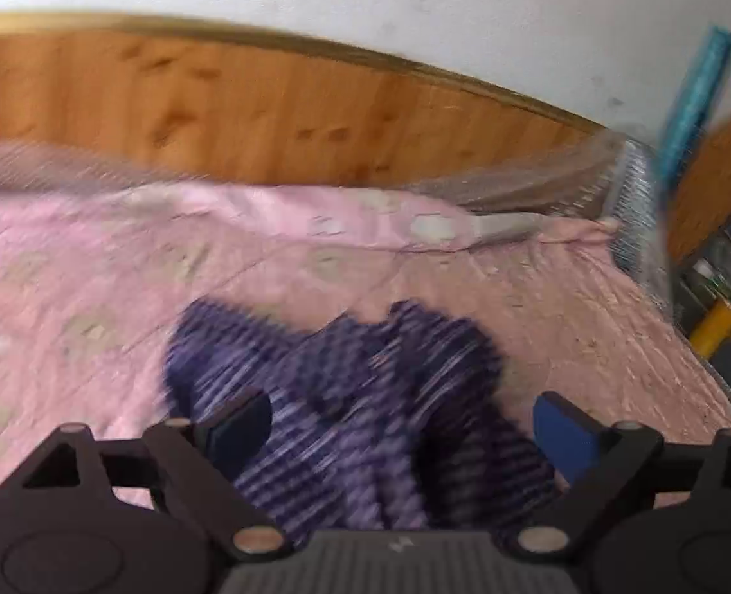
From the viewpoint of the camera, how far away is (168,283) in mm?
423

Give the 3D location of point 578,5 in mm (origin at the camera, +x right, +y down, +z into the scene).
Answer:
(297, -420, 547)

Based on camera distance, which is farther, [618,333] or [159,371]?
[618,333]

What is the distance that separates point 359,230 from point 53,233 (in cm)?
35.2

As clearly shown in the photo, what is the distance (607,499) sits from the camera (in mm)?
66

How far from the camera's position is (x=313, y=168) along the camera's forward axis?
0.599 m

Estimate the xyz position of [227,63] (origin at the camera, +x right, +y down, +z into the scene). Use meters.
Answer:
(-0.155, -0.254, 0.470)

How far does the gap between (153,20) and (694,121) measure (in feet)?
2.894

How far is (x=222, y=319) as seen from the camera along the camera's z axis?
0.392 meters

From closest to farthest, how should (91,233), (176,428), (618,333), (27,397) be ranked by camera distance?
(176,428), (27,397), (91,233), (618,333)

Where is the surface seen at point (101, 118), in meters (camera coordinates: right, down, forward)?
(-0.295, -0.194, 0.448)

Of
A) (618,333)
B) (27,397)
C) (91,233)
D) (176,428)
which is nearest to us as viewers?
(176,428)

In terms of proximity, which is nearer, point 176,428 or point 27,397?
point 176,428

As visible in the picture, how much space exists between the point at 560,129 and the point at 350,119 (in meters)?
0.359

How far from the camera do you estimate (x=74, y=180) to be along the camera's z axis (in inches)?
17.96

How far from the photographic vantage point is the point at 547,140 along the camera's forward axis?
70.6 centimetres

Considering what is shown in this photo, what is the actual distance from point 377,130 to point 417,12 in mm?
163

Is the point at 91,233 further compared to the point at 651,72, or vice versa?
the point at 651,72

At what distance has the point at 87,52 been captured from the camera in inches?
15.41

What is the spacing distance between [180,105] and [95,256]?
194 mm

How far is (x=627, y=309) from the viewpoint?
68.8 centimetres

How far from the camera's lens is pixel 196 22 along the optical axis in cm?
43.3

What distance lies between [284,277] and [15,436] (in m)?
0.300
